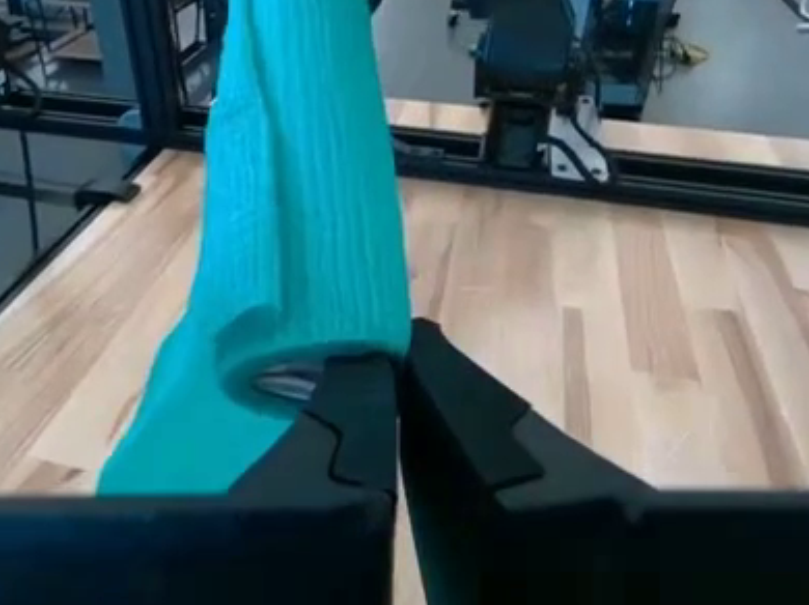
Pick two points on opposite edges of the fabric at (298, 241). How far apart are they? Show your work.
Actual span ≈ 3.6 cm
Endpoints: (203, 217), (405, 270)
Span in the image = √((405 − 203)² + (270 − 217)²) = 209 px
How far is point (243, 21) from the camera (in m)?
0.131
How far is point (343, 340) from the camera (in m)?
0.094
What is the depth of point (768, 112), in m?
2.551
